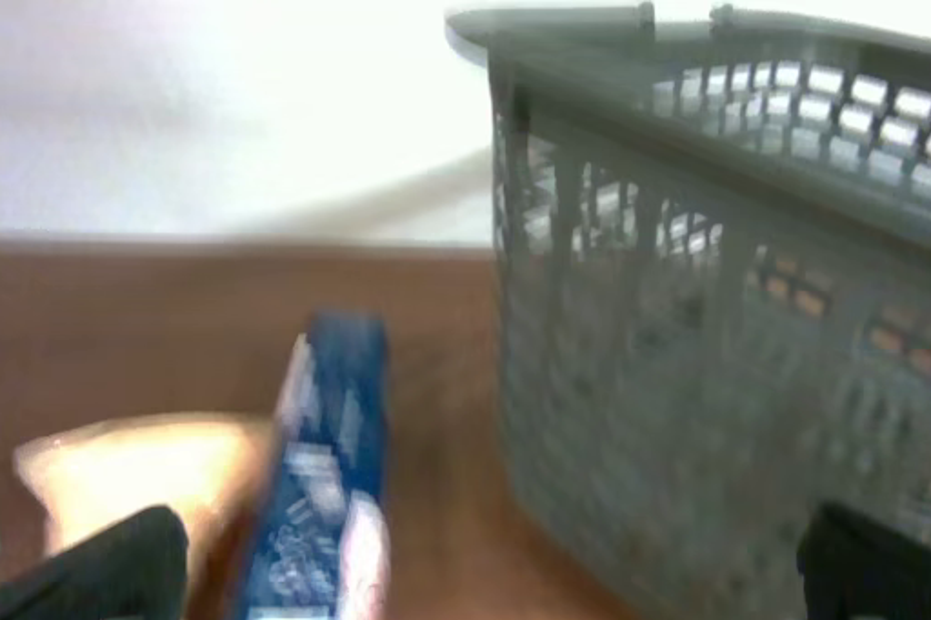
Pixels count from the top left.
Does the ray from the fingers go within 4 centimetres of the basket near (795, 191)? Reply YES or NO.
NO

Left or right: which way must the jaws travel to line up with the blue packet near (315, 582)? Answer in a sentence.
Relative to the end effector, the blue packet near (315, 582) falls on the left.

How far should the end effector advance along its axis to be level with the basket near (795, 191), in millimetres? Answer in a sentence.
The remaining forward travel before the fingers are even with the basket near (795, 191) is 89 millimetres.

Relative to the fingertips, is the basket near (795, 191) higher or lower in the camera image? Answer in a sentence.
In the camera image, the basket near (795, 191) appears higher than the fingertips.

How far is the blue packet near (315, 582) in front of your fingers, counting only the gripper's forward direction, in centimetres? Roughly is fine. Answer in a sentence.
The fingertips would come level with the blue packet near (315, 582) after a forward move of 11 centimetres.

